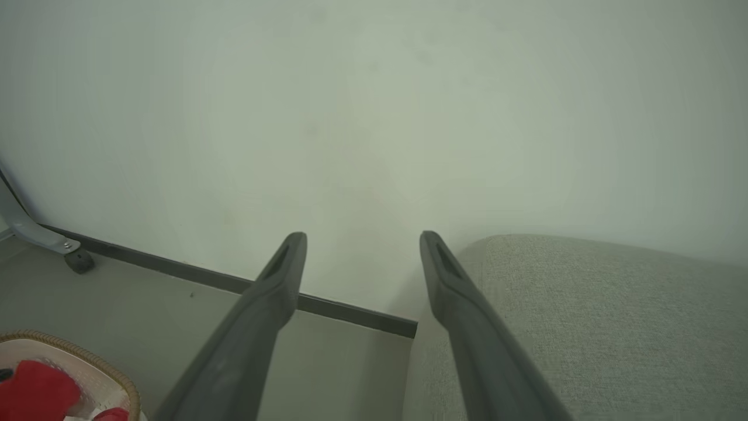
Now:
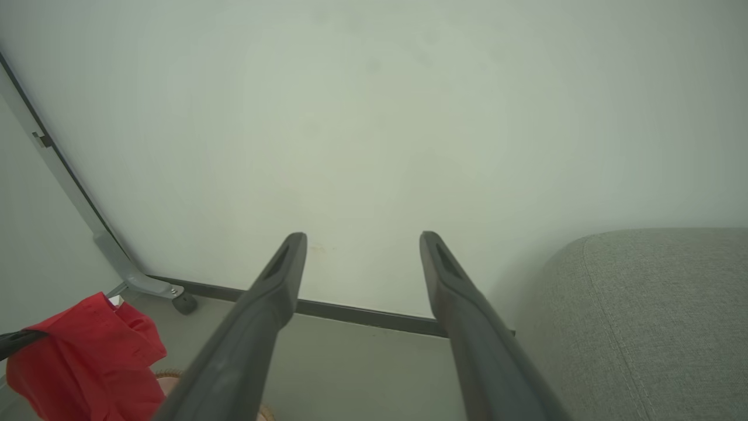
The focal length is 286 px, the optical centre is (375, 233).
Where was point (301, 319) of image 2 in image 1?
[211, 292]
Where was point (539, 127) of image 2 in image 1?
[463, 115]
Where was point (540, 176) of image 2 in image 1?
[460, 169]
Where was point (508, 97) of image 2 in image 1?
[436, 76]
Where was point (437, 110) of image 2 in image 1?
[363, 77]
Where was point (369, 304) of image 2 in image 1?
hidden
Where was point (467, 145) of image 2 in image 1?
[392, 124]
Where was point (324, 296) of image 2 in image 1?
[237, 270]
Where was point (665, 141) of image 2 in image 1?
[581, 150]
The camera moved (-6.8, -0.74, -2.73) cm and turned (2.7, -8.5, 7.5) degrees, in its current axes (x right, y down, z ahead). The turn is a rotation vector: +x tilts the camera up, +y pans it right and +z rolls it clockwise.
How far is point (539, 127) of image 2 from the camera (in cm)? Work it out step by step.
Same point in image 1: (463, 115)
Lens distortion: small
With the camera's turn undone = (463, 115) rotated by (-2.7, 8.5, -7.5) degrees = (493, 111)
Disparity in x = 493 - 539 = -46 px
Pixels from centre = 493 - 375 = 118 px
Depth = (focal length * move right - pixels from centre * move ahead) / disparity = (286 * (-6.8) - 118 * (-2.73)) / (-46) = (-1944.8 - (-322.14)) / (-46) = -1622.66 / (-46) = 35.3 cm
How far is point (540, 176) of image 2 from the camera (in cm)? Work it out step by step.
Same point in image 1: (460, 169)
Lens distortion: small
With the camera's turn undone = (460, 169) rotated by (-2.7, 8.5, -7.5) degrees = (498, 166)
Disparity in x = 498 - 540 = -42 px
Pixels from centre = 498 - 375 = 123 px
Depth = (focal length * move right - pixels from centre * move ahead) / disparity = (286 * (-6.8) - 123 * (-2.73)) / (-42) = (-1944.8 - (-335.79)) / (-42) = -1609.01 / (-42) = 38.3 cm
